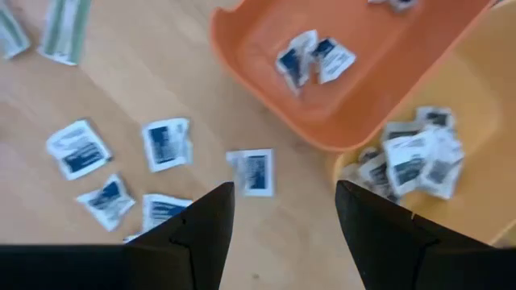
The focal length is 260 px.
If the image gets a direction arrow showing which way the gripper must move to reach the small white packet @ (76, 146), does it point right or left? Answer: Left.
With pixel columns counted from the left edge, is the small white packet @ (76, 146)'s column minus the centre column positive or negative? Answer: Negative.
